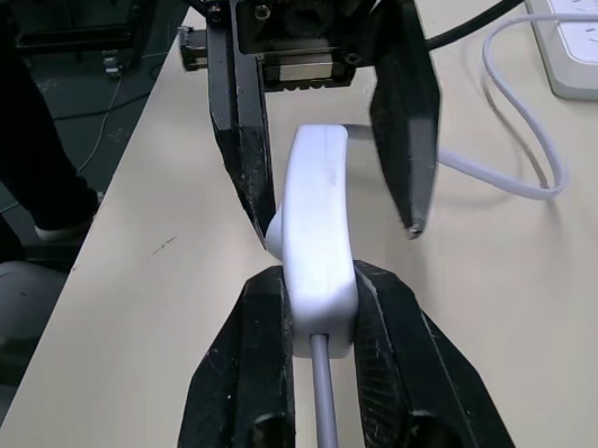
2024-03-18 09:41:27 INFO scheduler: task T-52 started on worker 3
**Question:** How much distance separates the camera from the switch seen at (x=315, y=222)? Reply in plain English.
**Answer:** The camera is 9.2 centimeters from the switch seen at (x=315, y=222).

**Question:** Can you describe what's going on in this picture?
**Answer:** Black gripper jaws hold a white plastic piece with a cable above a pale tabletop, while a second black gripper reaches around its top and part of a power strip shows in the upper right corner.

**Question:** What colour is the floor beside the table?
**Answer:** dark grey-green

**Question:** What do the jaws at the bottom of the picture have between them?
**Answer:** a white plastic piece with a cable

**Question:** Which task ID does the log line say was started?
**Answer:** The task that was started is T-52.

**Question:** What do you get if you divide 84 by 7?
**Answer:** Dividing 84 by 7 gives 12.

